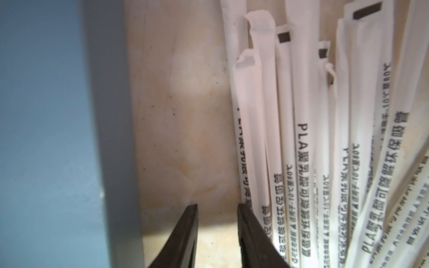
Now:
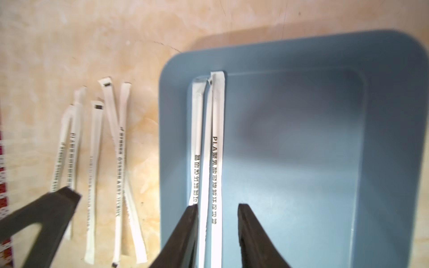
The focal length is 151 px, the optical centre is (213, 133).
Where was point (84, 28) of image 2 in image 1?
out of view
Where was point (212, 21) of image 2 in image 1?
out of view
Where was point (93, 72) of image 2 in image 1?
out of view
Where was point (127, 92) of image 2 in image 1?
out of view
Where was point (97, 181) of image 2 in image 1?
out of view
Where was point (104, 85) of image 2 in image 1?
out of view
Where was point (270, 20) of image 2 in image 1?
out of view
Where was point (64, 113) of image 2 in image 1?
out of view
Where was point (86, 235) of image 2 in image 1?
out of view
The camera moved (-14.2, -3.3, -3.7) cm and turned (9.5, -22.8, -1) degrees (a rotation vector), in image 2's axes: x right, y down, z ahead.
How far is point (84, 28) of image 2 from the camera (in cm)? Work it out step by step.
Match in image 1: out of view, so can't triangulate
Depth: about 21.9 cm
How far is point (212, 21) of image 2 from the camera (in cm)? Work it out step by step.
Match in image 1: out of view, so can't triangulate
Depth: about 16.4 cm
